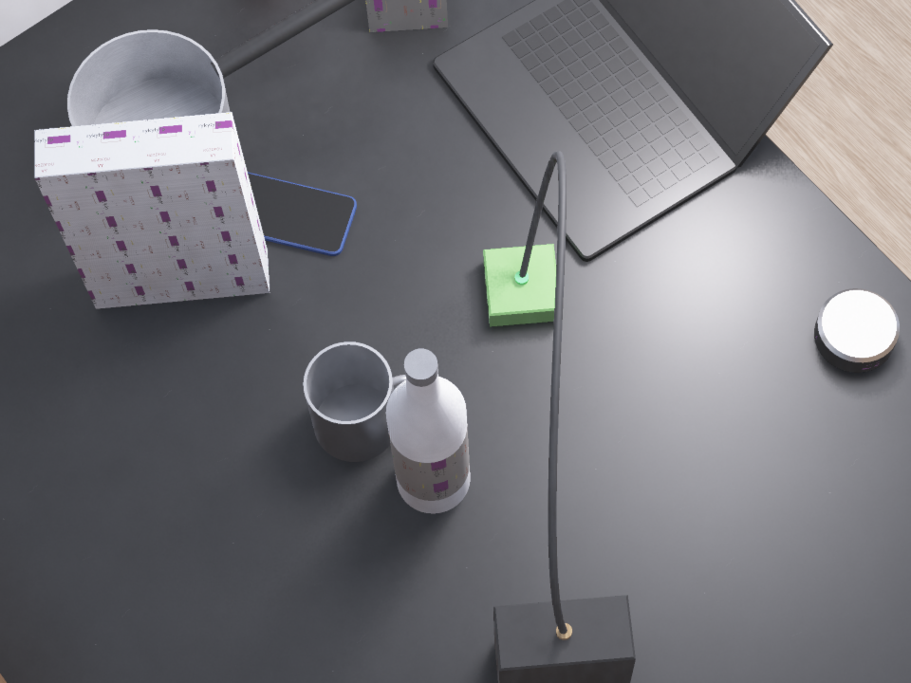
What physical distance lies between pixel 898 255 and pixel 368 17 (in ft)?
4.124

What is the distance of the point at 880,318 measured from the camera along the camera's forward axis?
202.1 cm

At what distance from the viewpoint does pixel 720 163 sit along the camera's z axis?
212.6cm

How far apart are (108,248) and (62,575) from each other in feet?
1.101

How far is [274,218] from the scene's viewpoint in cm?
211.8

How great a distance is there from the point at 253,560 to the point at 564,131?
0.587 metres

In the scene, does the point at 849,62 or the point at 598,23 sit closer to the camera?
the point at 598,23

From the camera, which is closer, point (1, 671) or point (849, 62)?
point (1, 671)

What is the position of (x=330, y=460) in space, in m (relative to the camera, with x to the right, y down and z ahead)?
(-0.129, 0.124, 2.011)

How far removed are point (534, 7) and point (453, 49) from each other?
0.108 meters

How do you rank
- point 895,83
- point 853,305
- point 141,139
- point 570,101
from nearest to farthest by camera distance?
point 141,139
point 853,305
point 570,101
point 895,83

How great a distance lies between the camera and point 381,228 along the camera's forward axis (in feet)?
6.952

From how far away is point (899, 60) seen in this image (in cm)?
327.2

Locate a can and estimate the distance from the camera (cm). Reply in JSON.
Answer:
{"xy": [856, 330], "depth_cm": 201.6}

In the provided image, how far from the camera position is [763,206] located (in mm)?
2117

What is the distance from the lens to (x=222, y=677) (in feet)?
6.305

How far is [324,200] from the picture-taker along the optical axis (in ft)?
6.973

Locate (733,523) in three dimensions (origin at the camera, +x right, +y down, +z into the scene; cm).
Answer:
(28.2, 18.5, 197.2)

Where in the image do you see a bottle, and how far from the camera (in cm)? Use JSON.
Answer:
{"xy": [428, 436], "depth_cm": 180.3}
